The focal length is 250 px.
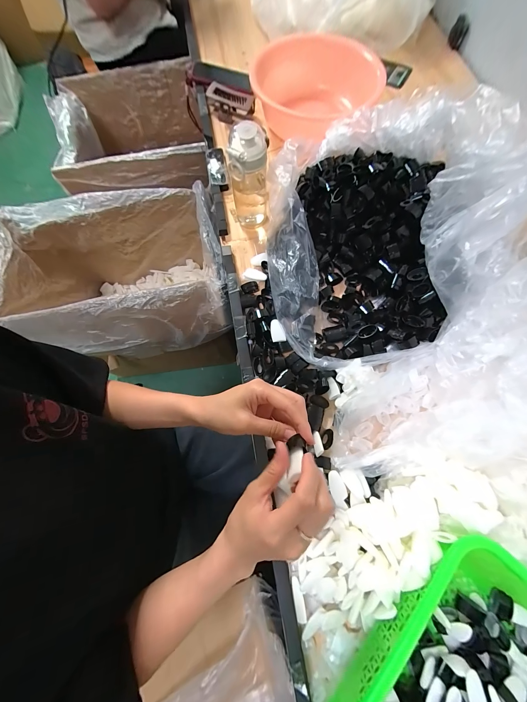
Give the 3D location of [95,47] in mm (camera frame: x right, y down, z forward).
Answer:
(-733, -1325, 1103)

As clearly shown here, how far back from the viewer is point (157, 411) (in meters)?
0.327

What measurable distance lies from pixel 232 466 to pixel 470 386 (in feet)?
1.361

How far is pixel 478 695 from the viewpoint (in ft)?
0.975

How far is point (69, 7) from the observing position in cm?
118.6

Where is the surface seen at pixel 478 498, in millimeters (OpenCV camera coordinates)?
(285, 196, 335)

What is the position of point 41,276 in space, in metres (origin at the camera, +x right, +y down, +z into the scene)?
(-0.648, -0.218, 0.739)

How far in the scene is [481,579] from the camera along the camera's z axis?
1.188 ft

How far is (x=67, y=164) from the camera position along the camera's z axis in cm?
76.6

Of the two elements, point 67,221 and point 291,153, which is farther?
point 67,221

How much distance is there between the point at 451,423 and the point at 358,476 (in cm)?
15.3

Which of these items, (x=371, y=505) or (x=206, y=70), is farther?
(x=206, y=70)

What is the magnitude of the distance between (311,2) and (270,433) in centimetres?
122.2

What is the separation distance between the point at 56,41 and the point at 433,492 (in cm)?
296.6

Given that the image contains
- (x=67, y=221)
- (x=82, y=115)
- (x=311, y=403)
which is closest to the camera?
(x=311, y=403)

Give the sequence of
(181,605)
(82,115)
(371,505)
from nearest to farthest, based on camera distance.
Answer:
(181,605) < (371,505) < (82,115)

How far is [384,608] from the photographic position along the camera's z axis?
32.5 cm

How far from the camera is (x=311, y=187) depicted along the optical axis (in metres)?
0.520

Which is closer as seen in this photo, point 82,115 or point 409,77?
point 409,77

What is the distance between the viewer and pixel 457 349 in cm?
37.9

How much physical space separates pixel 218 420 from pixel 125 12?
67.22 inches

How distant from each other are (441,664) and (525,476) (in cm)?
25.3

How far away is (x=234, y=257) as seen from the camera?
0.553 m
